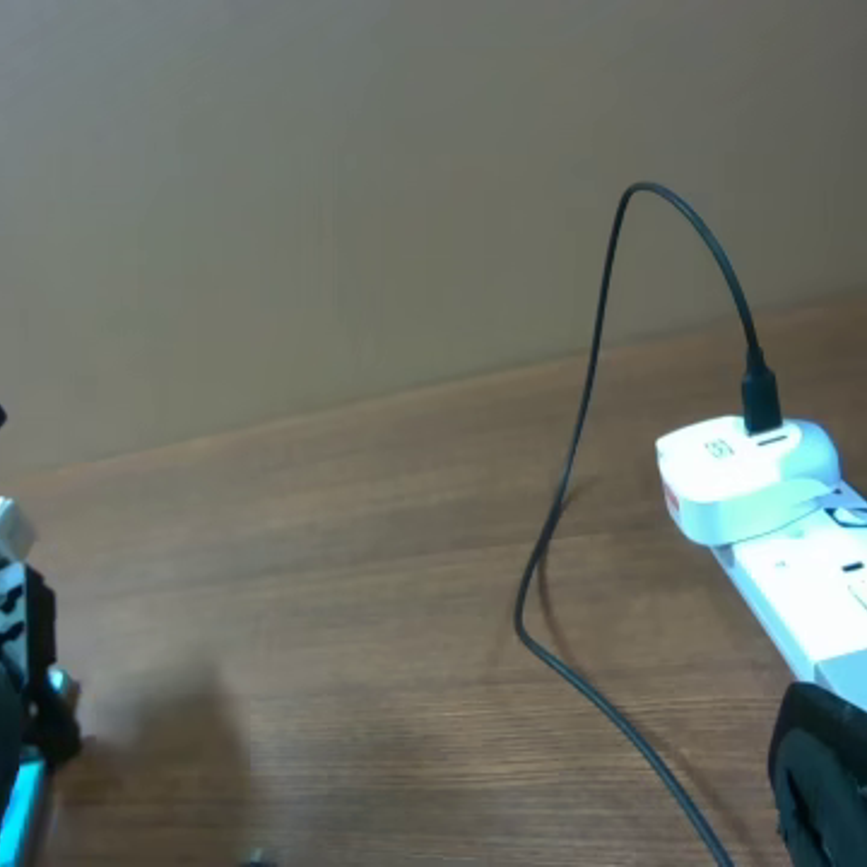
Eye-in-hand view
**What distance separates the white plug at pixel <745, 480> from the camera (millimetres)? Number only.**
317

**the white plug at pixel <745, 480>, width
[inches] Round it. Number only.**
3

